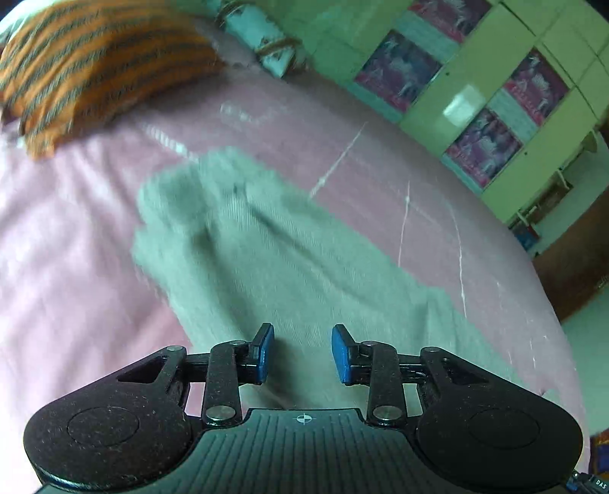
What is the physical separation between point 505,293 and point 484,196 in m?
1.564

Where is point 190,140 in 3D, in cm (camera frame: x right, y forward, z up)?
(-12.9, 28.2, 13.5)

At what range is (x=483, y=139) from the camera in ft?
4.933

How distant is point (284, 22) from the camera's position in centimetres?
137.7

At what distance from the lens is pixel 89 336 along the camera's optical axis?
117 millimetres

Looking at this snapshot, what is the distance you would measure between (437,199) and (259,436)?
68.9cm

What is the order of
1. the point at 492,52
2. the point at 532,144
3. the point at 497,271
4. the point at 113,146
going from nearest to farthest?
the point at 113,146 → the point at 497,271 → the point at 492,52 → the point at 532,144

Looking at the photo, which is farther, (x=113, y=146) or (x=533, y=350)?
(x=533, y=350)

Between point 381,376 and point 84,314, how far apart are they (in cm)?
15.3

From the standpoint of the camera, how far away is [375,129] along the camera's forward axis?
30.90 inches

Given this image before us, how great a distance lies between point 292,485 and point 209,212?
174 mm

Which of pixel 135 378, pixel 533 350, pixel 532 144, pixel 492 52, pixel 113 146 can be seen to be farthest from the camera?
pixel 532 144

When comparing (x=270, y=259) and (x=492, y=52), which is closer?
(x=270, y=259)

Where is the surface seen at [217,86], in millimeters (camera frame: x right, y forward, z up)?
(-157, 423, 313)

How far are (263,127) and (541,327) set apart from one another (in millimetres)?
810

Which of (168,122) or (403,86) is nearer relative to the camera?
(168,122)

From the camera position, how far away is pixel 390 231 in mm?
387

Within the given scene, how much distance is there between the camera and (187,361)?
0.291 feet

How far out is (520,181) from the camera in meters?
1.566

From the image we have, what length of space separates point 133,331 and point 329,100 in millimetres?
814

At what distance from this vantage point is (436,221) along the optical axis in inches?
20.41

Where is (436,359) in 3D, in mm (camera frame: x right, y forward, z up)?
(45, 87, -34)

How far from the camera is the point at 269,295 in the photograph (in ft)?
0.559
